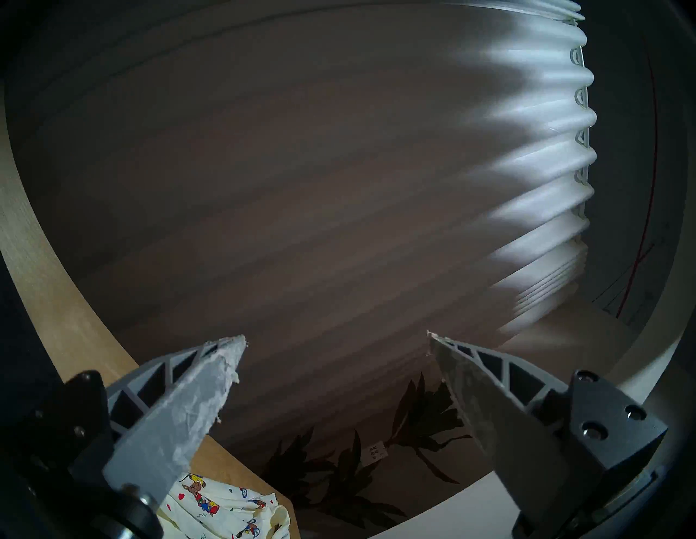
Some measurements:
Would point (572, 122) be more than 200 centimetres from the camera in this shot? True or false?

false

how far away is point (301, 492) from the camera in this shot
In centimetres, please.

105.9 centimetres

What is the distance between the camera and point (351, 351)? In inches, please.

45.8 inches

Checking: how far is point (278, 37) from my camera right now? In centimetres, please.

62.5 centimetres

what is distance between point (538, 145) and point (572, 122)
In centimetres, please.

25.9 centimetres

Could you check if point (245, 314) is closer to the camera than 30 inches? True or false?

false

